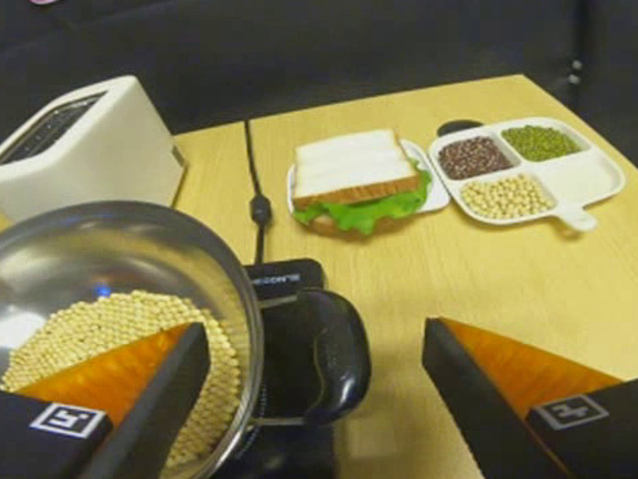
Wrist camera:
<question>Give me the range from the camera to the spot at (506,364). Answer in a sentence.</question>
<answer>Relative to the camera, the spot at (506,364) sits at a depth of 10.7 centimetres.</answer>
<question>Give me the range from the camera to the spot at (453,296). Answer in a sentence.</question>
<answer>Relative to the camera, the spot at (453,296) sits at a depth of 26.5 centimetres.</answer>
<question>Give me the range from the camera to the spot at (510,406). Answer in a sentence.</question>
<answer>Relative to the camera, the spot at (510,406) sits at a depth of 8.4 centimetres.</answer>
<question>Give me the range from the camera to the spot at (306,267). Answer in a sentence.</question>
<answer>Relative to the camera, the spot at (306,267) sits at a depth of 26.1 centimetres.</answer>
<question>Give me the range from the camera to the spot at (549,346). Answer in a sentence.</question>
<answer>Relative to the camera, the spot at (549,346) sits at a depth of 21.5 centimetres.</answer>
<question>Give me the range from the camera to the spot at (321,184). Answer in a sentence.</question>
<answer>Relative to the camera, the spot at (321,184) sits at a depth of 32.9 centimetres.</answer>
<question>camera to the spot at (104,8) distance pls
Answer in a sentence.</question>
<answer>In camera coordinates, the spot at (104,8) has a depth of 48.0 centimetres.</answer>
<question>need distance the spot at (453,296) to the spot at (104,8)
Answer in a sentence.</question>
<answer>In the real scene, the spot at (453,296) and the spot at (104,8) are separated by 66.7 centimetres, point to point.</answer>
